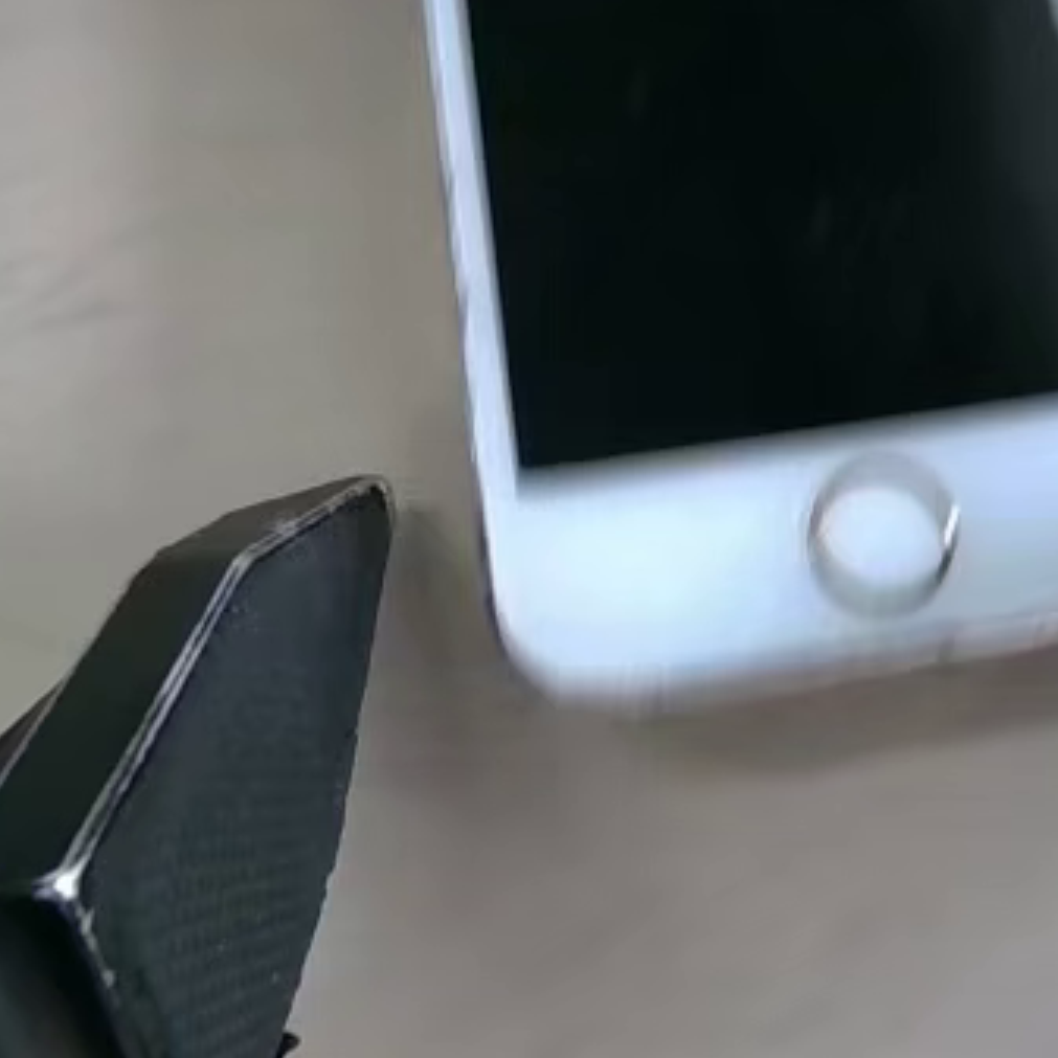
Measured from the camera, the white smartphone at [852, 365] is 0.095 meters away.
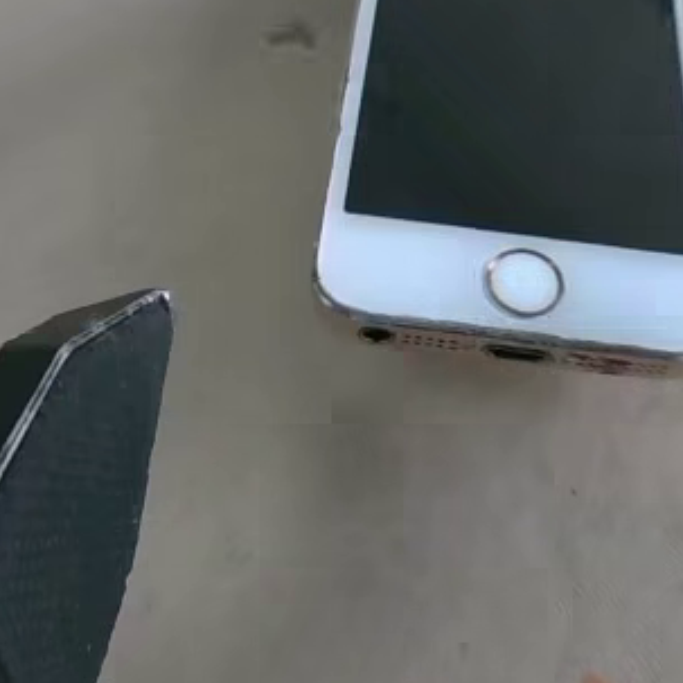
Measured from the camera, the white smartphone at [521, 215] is 0.122 meters away.
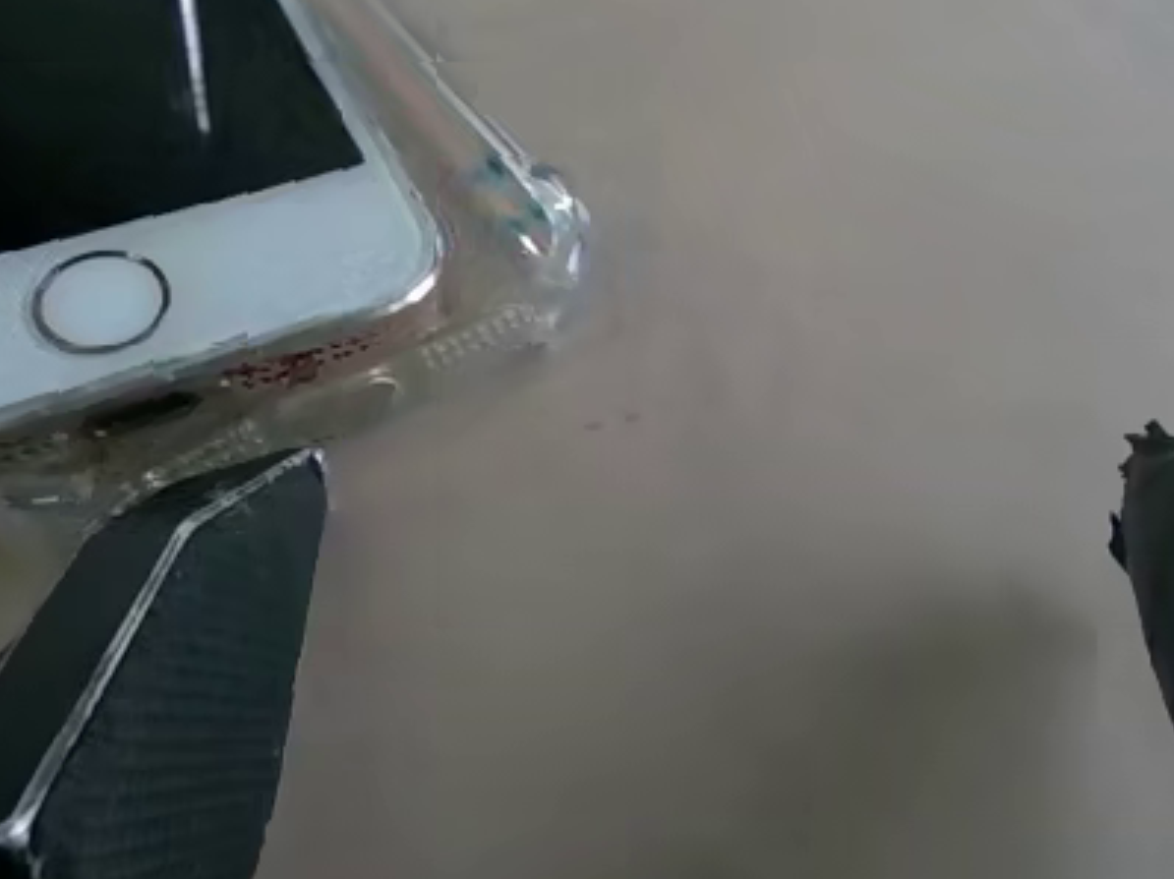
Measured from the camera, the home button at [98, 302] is 0.102 meters away.
